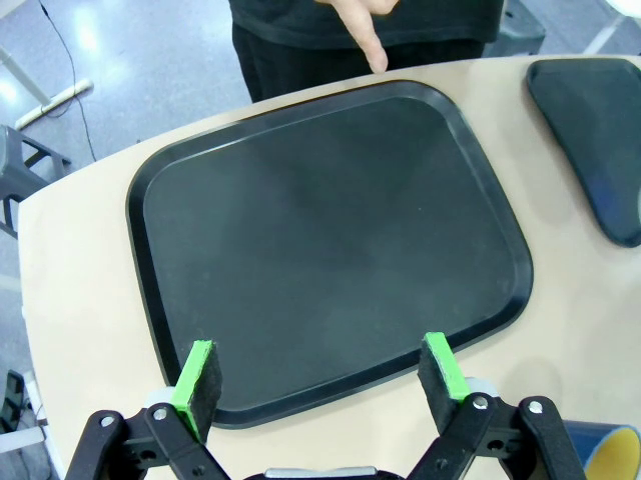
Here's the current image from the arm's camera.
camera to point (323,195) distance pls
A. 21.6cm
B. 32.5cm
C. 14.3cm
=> B
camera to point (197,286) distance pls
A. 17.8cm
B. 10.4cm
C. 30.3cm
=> C
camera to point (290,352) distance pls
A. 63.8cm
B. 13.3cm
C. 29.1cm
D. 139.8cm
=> C
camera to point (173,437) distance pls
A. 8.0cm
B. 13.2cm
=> A
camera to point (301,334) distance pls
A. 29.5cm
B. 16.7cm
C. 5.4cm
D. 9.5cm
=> A
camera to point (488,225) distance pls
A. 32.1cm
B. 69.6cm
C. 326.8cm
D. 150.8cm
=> A
